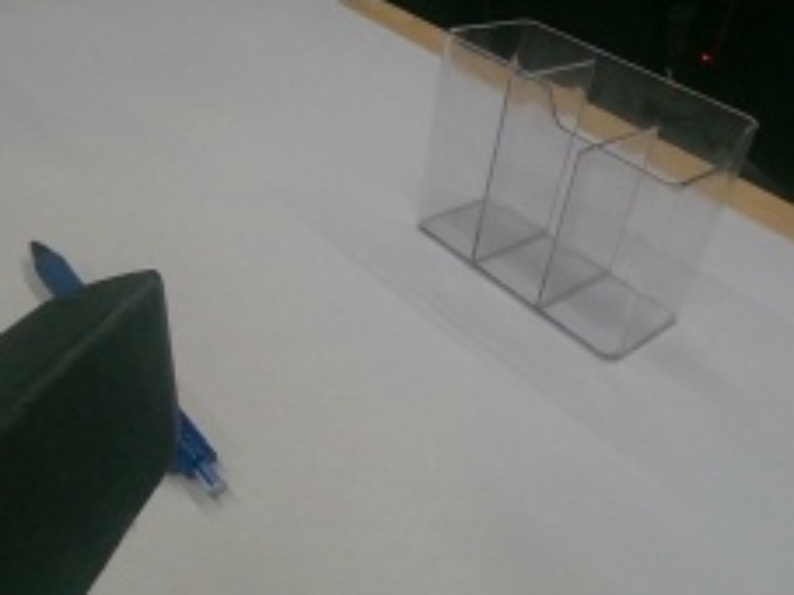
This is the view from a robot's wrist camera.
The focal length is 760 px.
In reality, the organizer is 13.0cm wide.
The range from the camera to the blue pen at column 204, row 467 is 23.8cm.
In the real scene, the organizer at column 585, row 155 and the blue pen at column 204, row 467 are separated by 17.7cm, point to point.
